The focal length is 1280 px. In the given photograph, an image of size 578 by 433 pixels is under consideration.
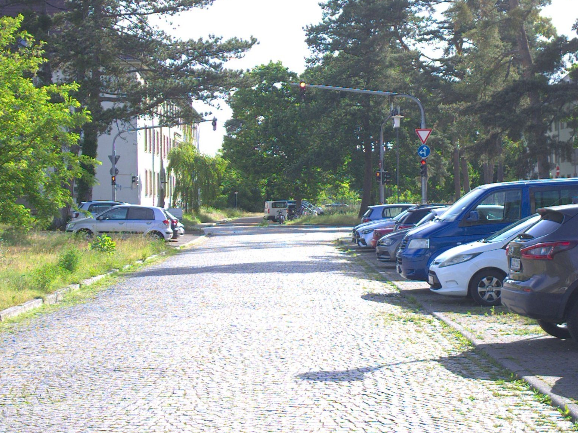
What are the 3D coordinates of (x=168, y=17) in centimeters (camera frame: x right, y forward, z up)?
(-655, 6963, 1075)

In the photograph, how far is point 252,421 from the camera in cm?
906

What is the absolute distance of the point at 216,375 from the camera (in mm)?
11469

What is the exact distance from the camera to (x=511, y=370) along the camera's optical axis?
489 inches

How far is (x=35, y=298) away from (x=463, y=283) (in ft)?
22.0

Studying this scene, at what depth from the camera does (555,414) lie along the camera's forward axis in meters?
9.82

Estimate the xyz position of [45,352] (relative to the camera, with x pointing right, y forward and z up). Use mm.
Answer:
(-2554, 13422, -1418)

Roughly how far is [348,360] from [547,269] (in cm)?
254

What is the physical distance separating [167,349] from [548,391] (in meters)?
4.31

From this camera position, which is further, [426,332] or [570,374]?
[426,332]

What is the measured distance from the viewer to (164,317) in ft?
57.0

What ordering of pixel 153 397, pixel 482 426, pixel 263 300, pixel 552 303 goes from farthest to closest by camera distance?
pixel 263 300 > pixel 552 303 > pixel 153 397 > pixel 482 426

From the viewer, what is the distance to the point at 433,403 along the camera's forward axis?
9.84 m

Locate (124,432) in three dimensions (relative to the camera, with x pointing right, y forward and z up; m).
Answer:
(-1.10, 8.53, -1.43)

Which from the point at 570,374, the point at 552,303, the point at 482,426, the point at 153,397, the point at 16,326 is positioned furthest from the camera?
the point at 16,326

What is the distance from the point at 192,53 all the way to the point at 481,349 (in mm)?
53849

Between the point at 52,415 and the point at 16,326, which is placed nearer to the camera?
the point at 52,415

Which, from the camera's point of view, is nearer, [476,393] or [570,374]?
[476,393]

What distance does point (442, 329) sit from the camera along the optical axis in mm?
16603

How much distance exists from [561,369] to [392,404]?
2902mm

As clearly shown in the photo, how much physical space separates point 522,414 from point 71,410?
3.41 meters

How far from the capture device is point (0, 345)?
14.5 m

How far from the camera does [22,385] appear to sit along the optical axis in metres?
11.0
